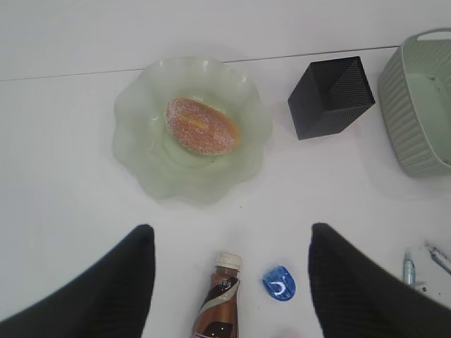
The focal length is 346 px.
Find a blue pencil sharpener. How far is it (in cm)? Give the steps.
Location: (279, 282)
Endpoints: (268, 293), (292, 276)
Apparent size = √((292 - 268)² + (293 - 276)²) = 29 px
Real size ≈ 3.8 cm
Depth = focal length × real size / apparent size = 346 × 3.8 / 29 = 45.3 cm
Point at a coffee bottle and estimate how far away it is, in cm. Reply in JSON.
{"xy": [221, 307], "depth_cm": 41.5}
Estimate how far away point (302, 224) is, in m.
0.504
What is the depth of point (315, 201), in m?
0.516
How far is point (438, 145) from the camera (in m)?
0.564
